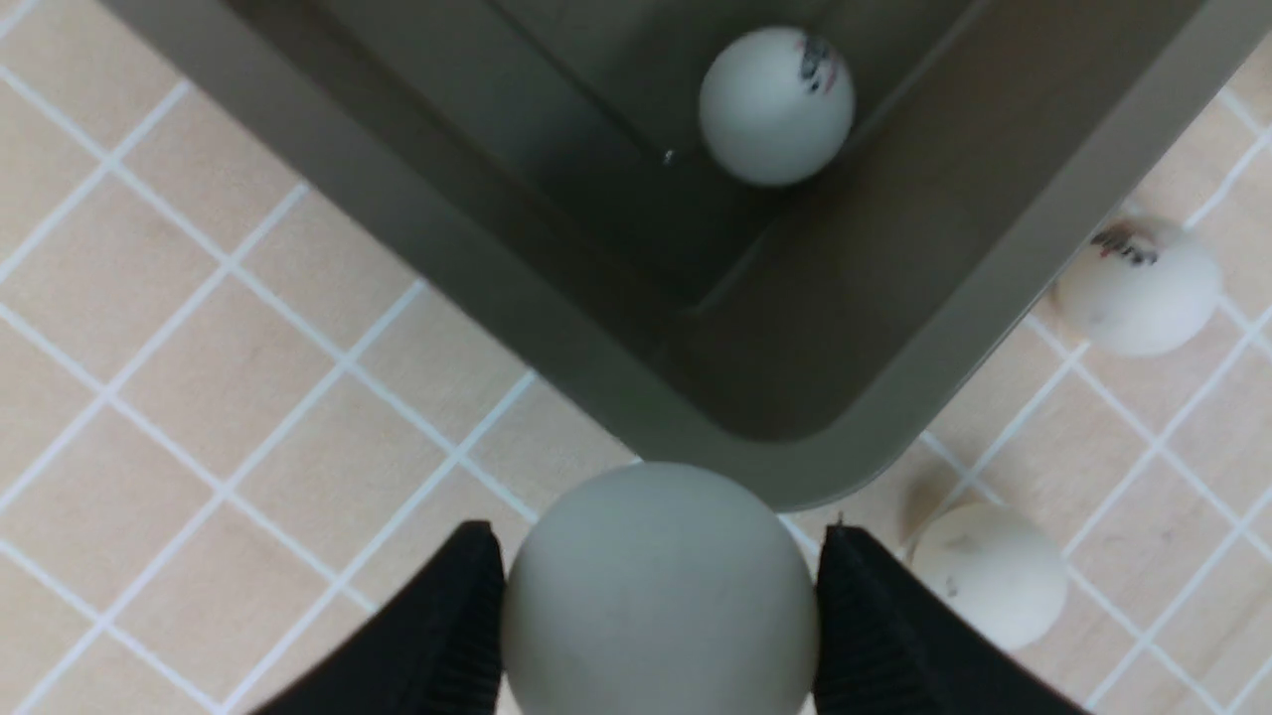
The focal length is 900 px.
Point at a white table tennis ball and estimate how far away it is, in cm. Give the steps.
Position in the image: (660, 602)
Endpoints: (507, 588), (812, 588)
Size in pixels = 812 - 507 = 305 px
Real size: about 3.7 cm
Depth = focal length * real size / size in pixels = 900 * 3.7 / 305 = 10.9 cm
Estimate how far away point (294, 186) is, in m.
0.24
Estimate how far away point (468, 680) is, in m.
0.10
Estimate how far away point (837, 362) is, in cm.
18.6
